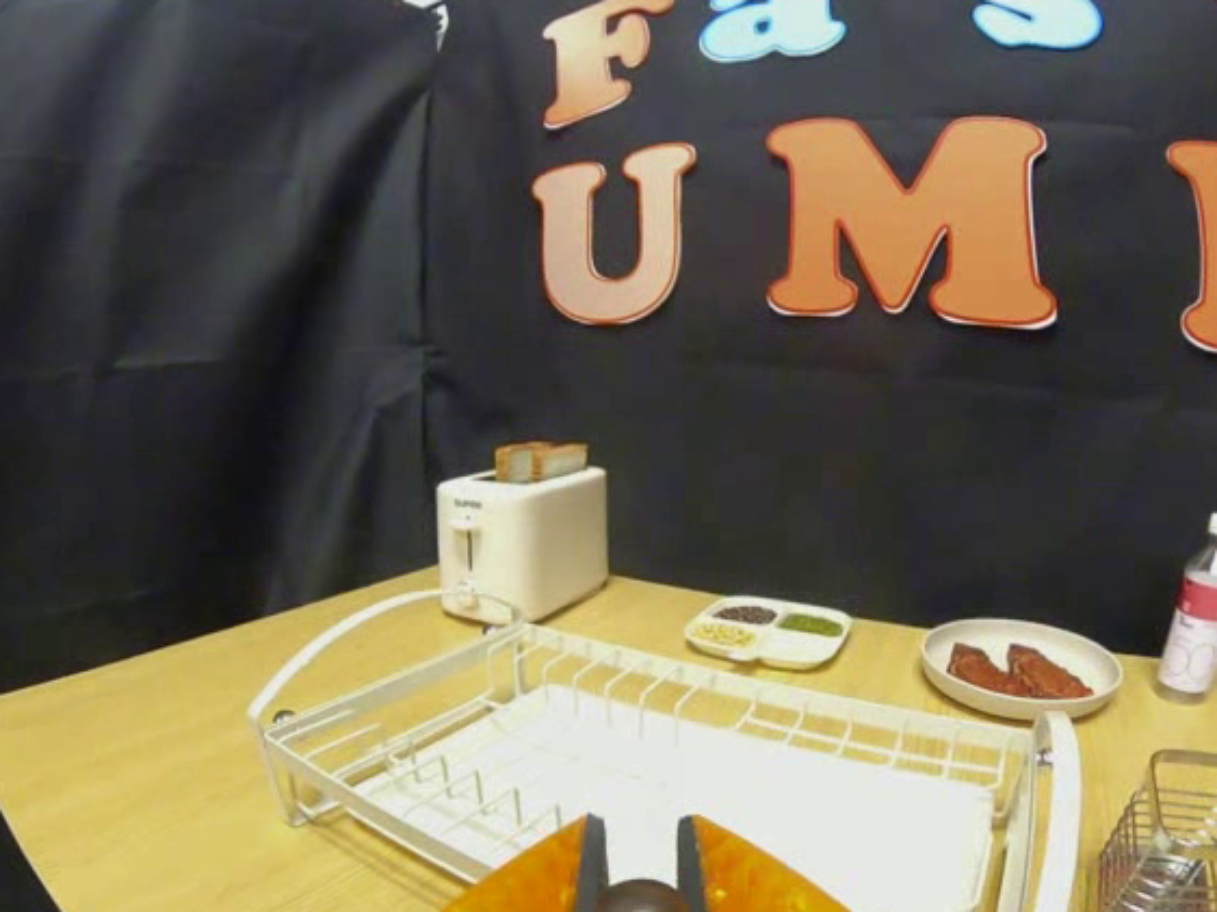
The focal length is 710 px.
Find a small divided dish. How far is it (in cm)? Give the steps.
Position in the image: (769, 631)
Opposite edges: (690, 622), (845, 643)
Size in pixels = √((845 − 690)² + (643 − 622)²) = 156 px
Real size ≈ 14.8 cm
Distance = focal length × real size / size in pixels = 710 × 14.8 / 156 = 67.4 cm
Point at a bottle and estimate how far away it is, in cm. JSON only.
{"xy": [1202, 603], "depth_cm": 45.9}
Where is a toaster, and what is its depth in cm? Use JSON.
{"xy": [522, 538], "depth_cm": 64.9}
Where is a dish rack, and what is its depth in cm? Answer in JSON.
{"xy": [442, 744], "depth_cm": 44.2}
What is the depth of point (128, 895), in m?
0.251
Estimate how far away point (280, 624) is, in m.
0.670
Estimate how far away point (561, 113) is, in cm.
89.2
